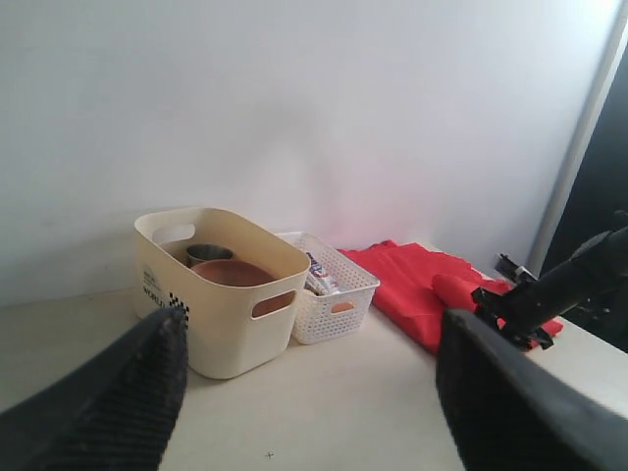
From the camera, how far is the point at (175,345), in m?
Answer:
0.11
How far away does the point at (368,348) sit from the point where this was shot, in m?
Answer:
0.74
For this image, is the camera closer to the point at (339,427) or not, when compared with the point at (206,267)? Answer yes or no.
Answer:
yes
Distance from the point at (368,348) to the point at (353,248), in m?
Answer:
0.34
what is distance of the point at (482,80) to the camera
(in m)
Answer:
1.06
